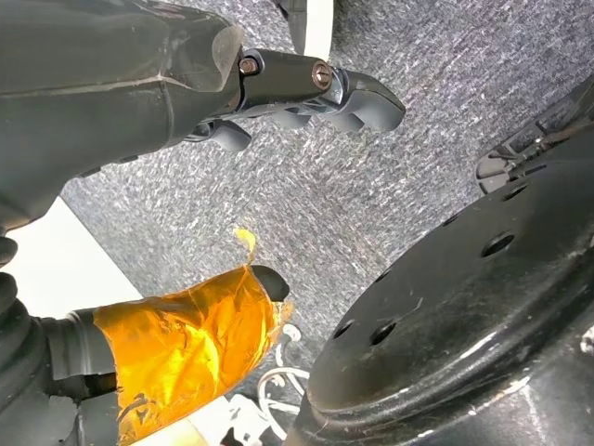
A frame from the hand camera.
depth of the spot at pixel 413,225
(a) 28.2 inches
(b) 16.1 inches
(c) 49.4 inches
Answer: a
What's the extra depth of the spot at pixel 359,192 beyond the spot at pixel 497,72?
(a) 8.1 inches
(b) 12.6 inches
(c) 19.7 inches
Answer: a
Check whether the distance from the camera to the spot at pixel 582,359 is below 1 inch.
(a) No
(b) Yes
Answer: a
Say the depth of the spot at pixel 444,210.
(a) 7.2 inches
(b) 13.8 inches
(c) 3.7 inches
(d) 26.5 inches
Answer: d
Work out how far the spot at pixel 413,225 is from the spot at pixel 359,192.
(a) 4.5 inches
(b) 8.5 inches
Answer: a
